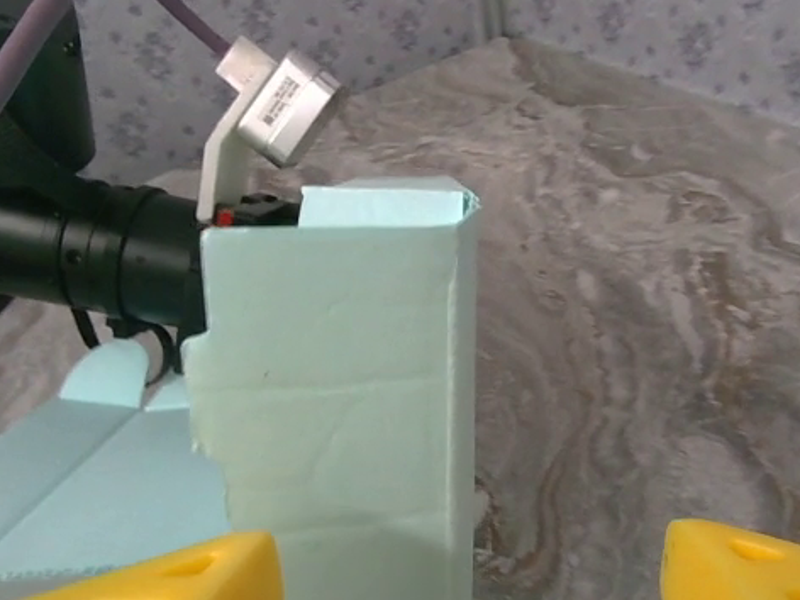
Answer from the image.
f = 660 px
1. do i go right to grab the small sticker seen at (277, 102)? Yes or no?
no
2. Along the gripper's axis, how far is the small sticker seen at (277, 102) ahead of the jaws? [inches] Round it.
8 in
